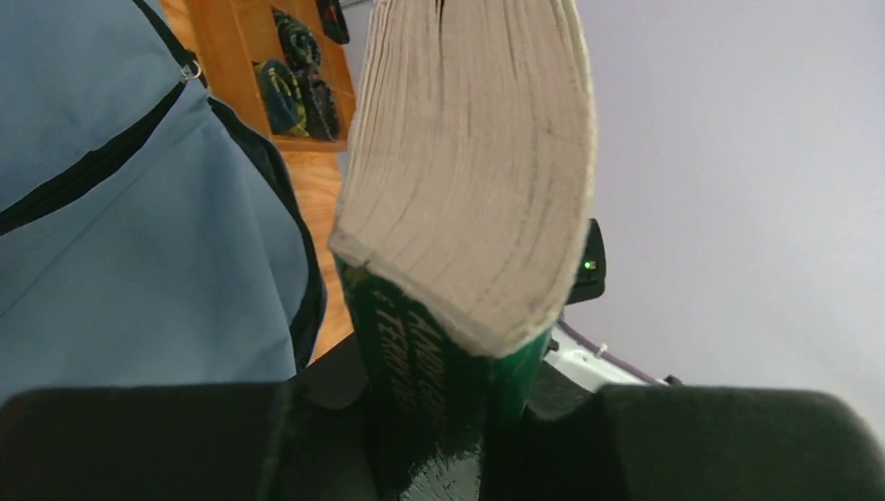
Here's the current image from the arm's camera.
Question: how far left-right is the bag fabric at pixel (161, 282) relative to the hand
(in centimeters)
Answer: Left: 18.6cm

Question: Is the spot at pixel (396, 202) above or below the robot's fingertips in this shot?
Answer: Above

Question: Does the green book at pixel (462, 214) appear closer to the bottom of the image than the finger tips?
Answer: No

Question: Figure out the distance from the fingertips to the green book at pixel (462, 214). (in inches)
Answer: 3.7in

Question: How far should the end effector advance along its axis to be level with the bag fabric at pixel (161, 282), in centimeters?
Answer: 8.5cm

